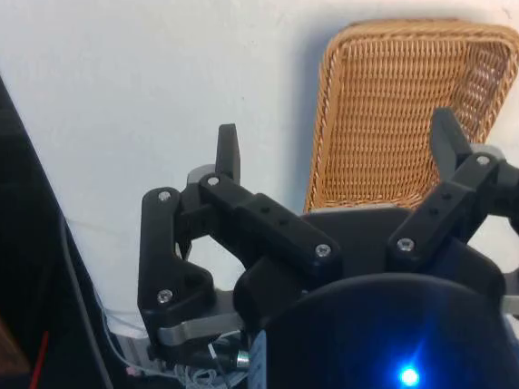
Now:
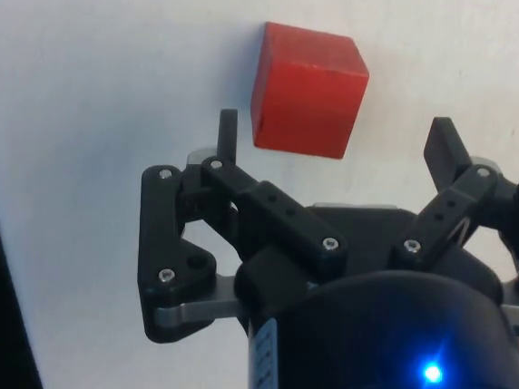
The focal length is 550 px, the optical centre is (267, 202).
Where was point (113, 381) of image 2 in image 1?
[73, 120]
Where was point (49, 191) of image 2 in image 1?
out of view
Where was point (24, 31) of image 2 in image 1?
out of view
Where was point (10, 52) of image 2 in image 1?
out of view
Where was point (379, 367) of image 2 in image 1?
on the gripper
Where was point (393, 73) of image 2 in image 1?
out of view
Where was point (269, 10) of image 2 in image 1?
out of view
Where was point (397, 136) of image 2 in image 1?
out of view
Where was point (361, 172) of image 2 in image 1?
out of view
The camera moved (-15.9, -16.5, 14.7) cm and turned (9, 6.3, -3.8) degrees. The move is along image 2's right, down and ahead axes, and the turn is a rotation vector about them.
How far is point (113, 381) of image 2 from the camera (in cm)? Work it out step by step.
Match in image 1: (73, 120)
Lens distortion: small
Corrected for the turn = (73, 120) rotated by (-9, -6.3, 3.8) degrees = (8, 190)
Parallax in y = 190 − 381 = -191 px
Pixels from centre = 190 − 202 = -12 px
Depth = (focal length × move down − pixels from centre × move ahead) ÷ parallax = (550 × (-16.5) − (-12) × 14.7) ÷ (-191) = (-9075 − (-176.4)) ÷ (-191) = -8898.6 ÷ (-191) = 46.6 cm
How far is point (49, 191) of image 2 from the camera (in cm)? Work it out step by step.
Match in image 1: out of view, so can't triangulate
Estimated depth ≈ 35.7 cm
